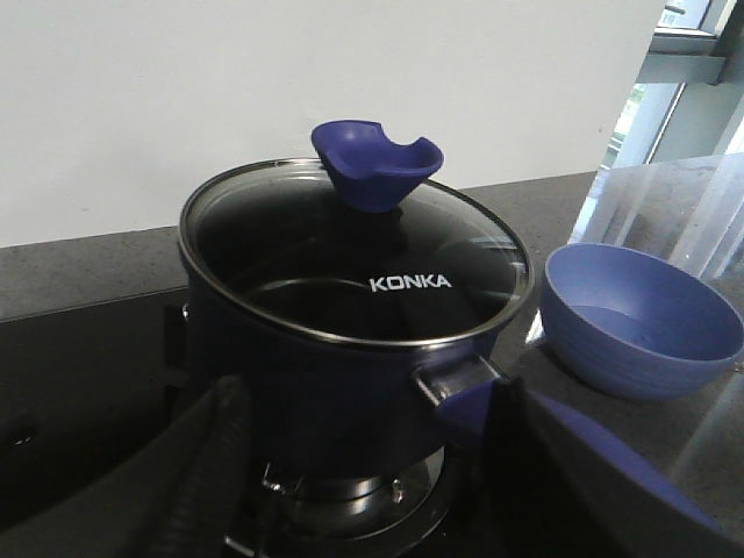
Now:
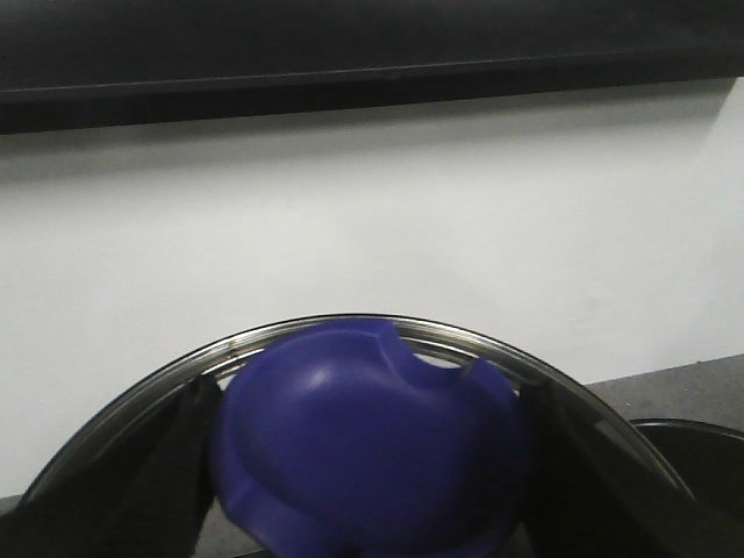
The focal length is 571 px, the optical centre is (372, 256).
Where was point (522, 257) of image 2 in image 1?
[231, 50]
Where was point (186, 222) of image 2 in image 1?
out of view
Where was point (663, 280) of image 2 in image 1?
[370, 102]
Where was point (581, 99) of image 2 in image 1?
out of view
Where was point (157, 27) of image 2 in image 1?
out of view
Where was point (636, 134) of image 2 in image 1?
out of view
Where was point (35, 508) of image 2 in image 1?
on the gripper
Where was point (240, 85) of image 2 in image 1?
out of view
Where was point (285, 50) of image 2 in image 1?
out of view
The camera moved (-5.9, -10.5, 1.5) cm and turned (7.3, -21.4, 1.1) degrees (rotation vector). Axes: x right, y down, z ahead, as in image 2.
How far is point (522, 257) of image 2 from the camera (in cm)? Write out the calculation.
In image 1: (231, 50)
Lens distortion: small
Corrected for the turn = (231, 50) rotated by (-7.3, 21.4, -1.1) degrees = (446, 134)
Parallax in y = 134 - 257 = -123 px
Pixels from centre = 134 - 256 = -122 px
Depth = (focal length * move down - pixels from centre * move ahead) / parallax = (571 * (-10.5) - (-122) * 1.5) / (-123) = (-5995.5 - (-183)) / (-123) = -5812.5 / (-123) = 47.3 cm
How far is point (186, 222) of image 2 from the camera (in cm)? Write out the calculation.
In image 1: out of view, so can't triangulate
Estimated depth ≈ 39.4 cm
